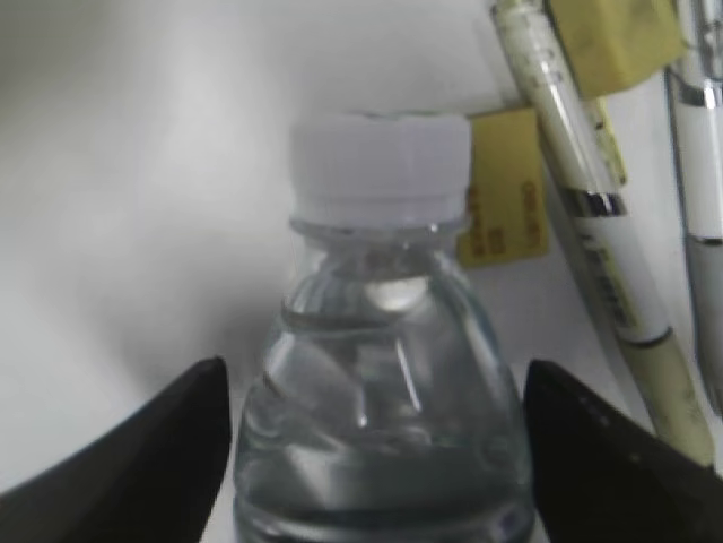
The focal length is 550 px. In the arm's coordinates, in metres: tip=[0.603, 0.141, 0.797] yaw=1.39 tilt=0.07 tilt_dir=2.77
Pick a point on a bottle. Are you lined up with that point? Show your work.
Bottle: at (382, 434)
Going straight down, the gripper lands at: (374, 415)
Gap right in the picture ≈ 0.001 m
Gap up in the picture ≈ 0.007 m (measured in the arm's xy plane; from this camera angle, the point appears below the landing spot)
Picture right, in the arm's axes = (cos(yaw), sin(yaw)) = (cos(1.39), sin(1.39)) = (0.180, 0.984)
Picture up, in the arm's axes = (-sin(yaw), cos(yaw)) = (-0.984, 0.180)
Move = gap right × picture right + gap up × picture up = 0.001 × (0.180, 0.984) + 0.007 × (-0.984, 0.180) = (-0.007, 0.002) m
Target = tip + move = (0.603, 0.141) + (-0.007, 0.002) = (0.596, 0.143) m
Distance to move = √((-0.007)² + 0.002²) = 0.007 m
Lined up (within 0.02 m)? 0.007 < 0.02, so yes
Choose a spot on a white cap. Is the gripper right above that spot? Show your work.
White cap: at (365, 170)
Going straight down, the gripper lands at: (374, 415)
Gap right in the picture ≈ -0.002 m
Gap up in the picture ≈ 0.051 m
Picture right, in the arm's axes = (cos(yaw), sin(yaw)) = (cos(1.39), sin(1.39)) = (0.180, 0.984)
Picture up, in the arm's axes = (-sin(yaw), cos(yaw)) = (-0.984, 0.180)
Move = gap right × picture right + gap up × picture up = -0.002 × (0.180, 0.984) + 0.051 × (-0.984, 0.180) = (-0.051, 0.007) m
Target = tip + move = (0.603, 0.141) + (-0.051, 0.007) = (0.552, 0.148) m
Distance to move = √((-0.051)² + 0.007²) = 0.051 m
Lined up (within 0.02 m)? 0.051 ≥ 0.02, so no
